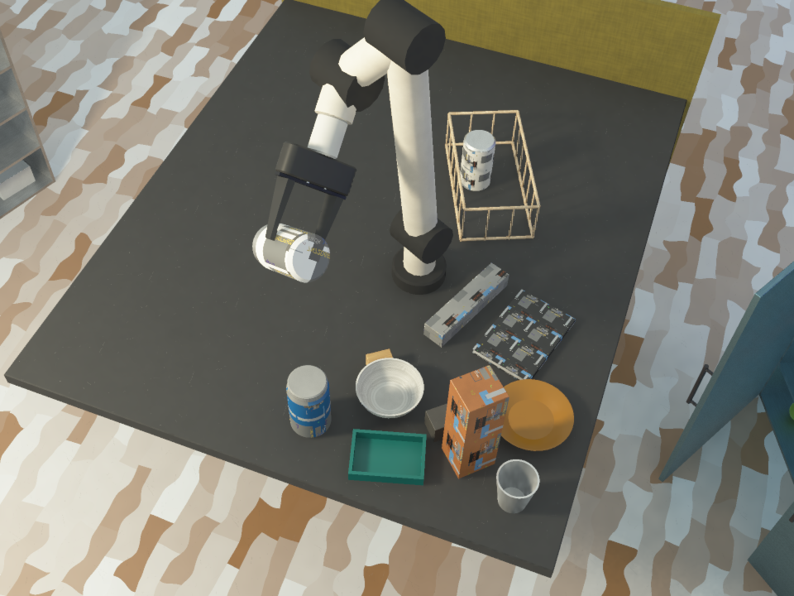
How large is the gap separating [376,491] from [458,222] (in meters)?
0.626

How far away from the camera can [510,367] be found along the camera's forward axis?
176.4 cm

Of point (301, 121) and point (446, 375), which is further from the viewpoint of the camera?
point (301, 121)

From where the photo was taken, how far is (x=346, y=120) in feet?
4.937

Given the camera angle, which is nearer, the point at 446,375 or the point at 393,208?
the point at 446,375

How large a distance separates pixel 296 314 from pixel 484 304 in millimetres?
362

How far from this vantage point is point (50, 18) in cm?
371.3

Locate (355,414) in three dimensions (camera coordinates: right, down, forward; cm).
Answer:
(-7.4, 20.7, 171.0)

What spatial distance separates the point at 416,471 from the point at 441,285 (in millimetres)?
408

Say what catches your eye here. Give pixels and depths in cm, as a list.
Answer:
- can [477,160]: 197.4 cm
- bowl [389,387]: 174.1 cm

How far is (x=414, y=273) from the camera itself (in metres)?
1.859

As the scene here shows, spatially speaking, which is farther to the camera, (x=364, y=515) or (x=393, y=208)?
(x=364, y=515)

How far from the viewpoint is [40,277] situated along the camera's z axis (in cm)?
293.9

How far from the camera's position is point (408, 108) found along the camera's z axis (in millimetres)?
1485

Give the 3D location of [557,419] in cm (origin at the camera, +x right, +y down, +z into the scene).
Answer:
(28.4, 21.5, 170.6)

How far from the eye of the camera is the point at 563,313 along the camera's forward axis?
6.045 feet

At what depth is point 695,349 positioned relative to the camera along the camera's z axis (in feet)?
9.300

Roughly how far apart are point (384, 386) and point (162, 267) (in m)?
0.519
